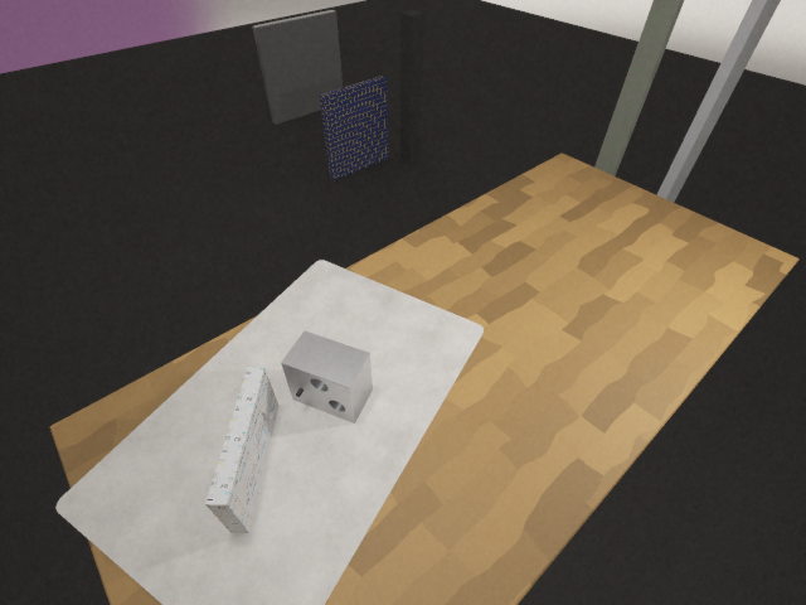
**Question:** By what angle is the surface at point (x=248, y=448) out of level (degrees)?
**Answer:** 88°

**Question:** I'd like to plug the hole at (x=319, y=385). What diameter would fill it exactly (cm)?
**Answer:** 2.6 centimetres

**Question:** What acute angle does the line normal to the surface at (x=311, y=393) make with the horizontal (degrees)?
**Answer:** 1°

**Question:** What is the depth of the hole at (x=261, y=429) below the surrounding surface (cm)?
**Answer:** 0.4 centimetres

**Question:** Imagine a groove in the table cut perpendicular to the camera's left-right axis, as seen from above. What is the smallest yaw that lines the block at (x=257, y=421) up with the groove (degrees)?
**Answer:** 0°

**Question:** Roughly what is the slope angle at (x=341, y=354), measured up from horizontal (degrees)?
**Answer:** 0°

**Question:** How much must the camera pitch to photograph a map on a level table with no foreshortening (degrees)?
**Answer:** 44°

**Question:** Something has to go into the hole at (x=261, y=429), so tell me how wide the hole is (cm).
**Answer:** 4.1 centimetres

